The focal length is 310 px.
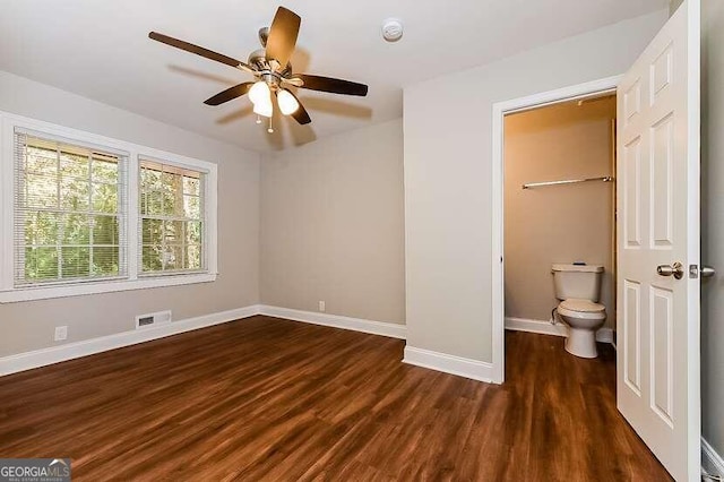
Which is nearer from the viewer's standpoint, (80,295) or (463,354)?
(463,354)

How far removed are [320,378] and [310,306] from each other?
1838mm

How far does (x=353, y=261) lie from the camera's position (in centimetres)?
391

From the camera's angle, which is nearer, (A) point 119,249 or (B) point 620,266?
(B) point 620,266

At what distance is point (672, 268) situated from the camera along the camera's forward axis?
1.38 m

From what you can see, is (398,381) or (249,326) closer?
(398,381)

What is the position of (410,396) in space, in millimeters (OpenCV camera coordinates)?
(338, 1092, 2184)

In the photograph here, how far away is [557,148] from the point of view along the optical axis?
3.56m

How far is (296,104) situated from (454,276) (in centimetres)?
179

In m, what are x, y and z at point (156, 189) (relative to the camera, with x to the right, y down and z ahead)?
(-2.44, -0.61, 3.69)

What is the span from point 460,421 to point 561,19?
2.59 m

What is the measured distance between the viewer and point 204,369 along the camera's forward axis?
2.67 m

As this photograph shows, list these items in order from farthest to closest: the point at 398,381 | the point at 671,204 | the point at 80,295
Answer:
the point at 80,295 > the point at 398,381 > the point at 671,204

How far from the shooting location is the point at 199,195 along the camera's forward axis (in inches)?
162

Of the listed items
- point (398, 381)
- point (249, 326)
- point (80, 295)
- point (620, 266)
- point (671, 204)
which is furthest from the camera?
point (249, 326)

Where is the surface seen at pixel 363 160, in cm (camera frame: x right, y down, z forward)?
(2, -100, 383)

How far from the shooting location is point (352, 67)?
8.21 feet

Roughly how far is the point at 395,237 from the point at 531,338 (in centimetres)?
186

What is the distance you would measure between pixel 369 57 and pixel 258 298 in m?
3.70

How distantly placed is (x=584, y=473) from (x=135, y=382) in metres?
2.94

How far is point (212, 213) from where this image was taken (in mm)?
4164

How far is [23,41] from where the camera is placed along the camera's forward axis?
7.19 feet

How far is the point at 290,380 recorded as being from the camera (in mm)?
2438
